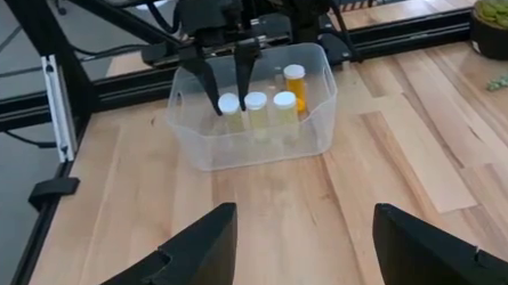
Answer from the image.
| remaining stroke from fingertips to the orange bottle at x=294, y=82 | 385 mm |
